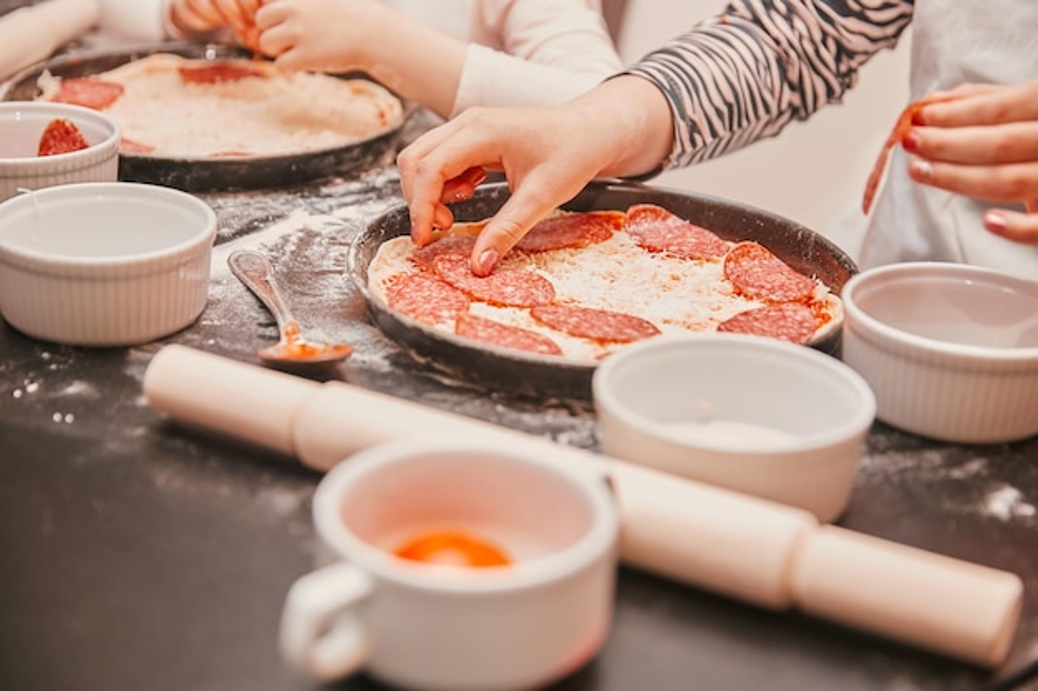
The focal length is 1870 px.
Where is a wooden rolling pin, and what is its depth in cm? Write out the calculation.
Location: (649, 511)
Endpoints: (151, 365), (1013, 623)
Span in the image = sqrt((1013 - 151)^2 + (623 - 365)^2) = 900 px
Physical span ≈ 34.3 cm
Depth = focal length * physical span / span in the image = 1870 * 34.3 / 900 = 71.3 cm
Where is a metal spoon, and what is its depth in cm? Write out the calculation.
Location: (282, 315)
Endpoints: (236, 251), (315, 363)
Span in the image = sqrt((315 - 236)^2 + (363 - 251)^2) = 137 px
Physical span ≈ 6.6 cm
Depth = focal length * physical span / span in the image = 1870 * 6.6 / 137 = 90.1 cm
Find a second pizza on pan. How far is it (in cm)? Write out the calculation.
Location: (601, 284)
Endpoints: (368, 280), (839, 300)
Span in the image = sqrt((839 - 368)^2 + (300 - 280)^2) = 471 px
Physical span ≈ 24.1 cm
Depth = focal length * physical span / span in the image = 1870 * 24.1 / 471 = 95.7 cm
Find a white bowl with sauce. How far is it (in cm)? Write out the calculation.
Location: (738, 416)
Endpoints: (592, 386), (864, 439)
Span in the image = sqrt((864 - 592)^2 + (439 - 386)^2) = 277 px
Physical span ≈ 11.7 cm
Depth = focal length * physical span / span in the image = 1870 * 11.7 / 277 = 79.0 cm
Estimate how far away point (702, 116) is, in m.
1.088
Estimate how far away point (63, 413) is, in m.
0.822
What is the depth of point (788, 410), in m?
0.801
